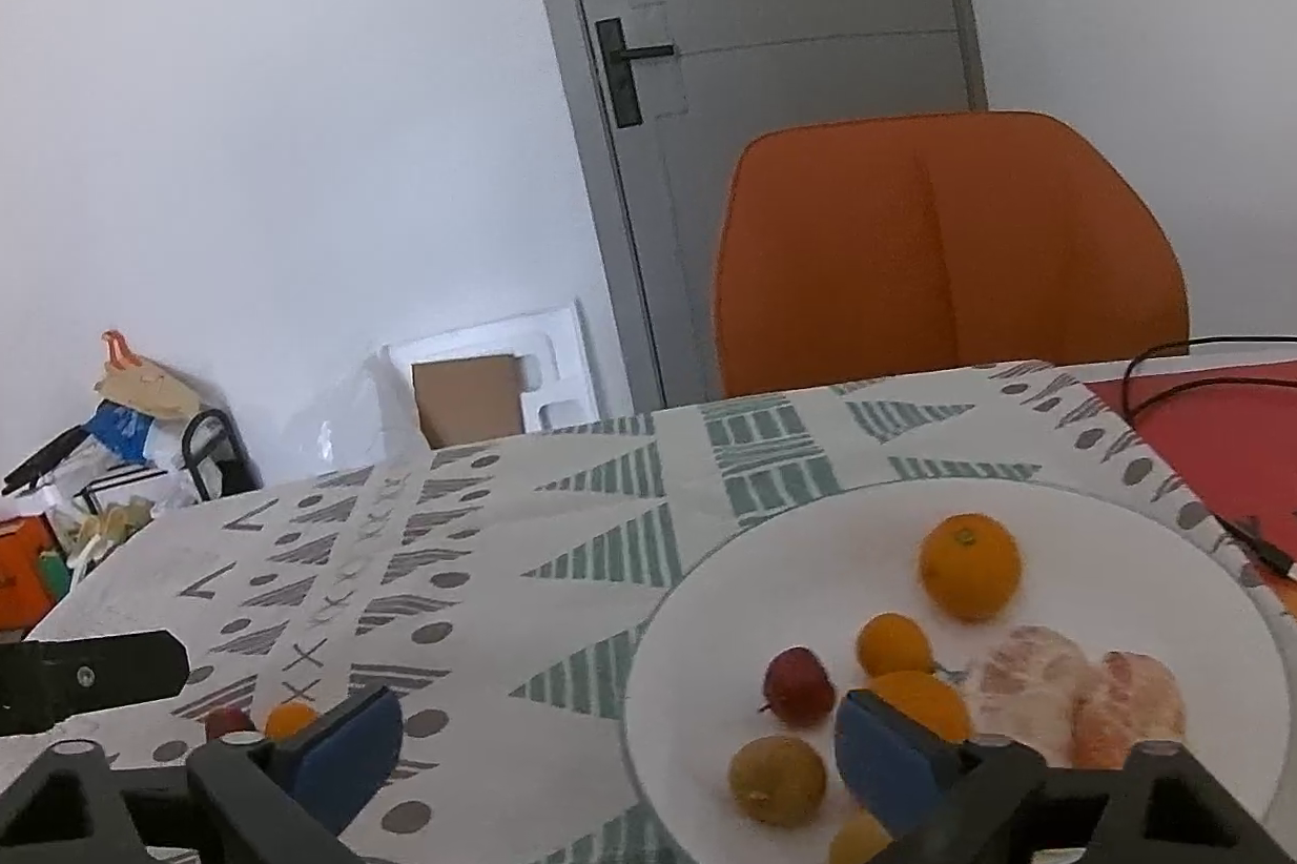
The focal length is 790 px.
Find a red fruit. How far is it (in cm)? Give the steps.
Location: (797, 683)
Endpoints: (774, 714), (823, 665)
Size in the image = √((823 - 774)² + (714 - 665)²) = 69 px
Real size ≈ 2.2 cm
Depth = focal length × real size / size in the image = 790 × 2.2 / 69 = 25.2 cm
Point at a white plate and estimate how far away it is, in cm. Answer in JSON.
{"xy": [1170, 572], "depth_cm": 22.0}
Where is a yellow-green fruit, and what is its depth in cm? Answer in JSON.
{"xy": [777, 780], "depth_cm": 20.0}
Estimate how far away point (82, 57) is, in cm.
135.5
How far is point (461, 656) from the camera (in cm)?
31.3
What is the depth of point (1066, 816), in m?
0.07
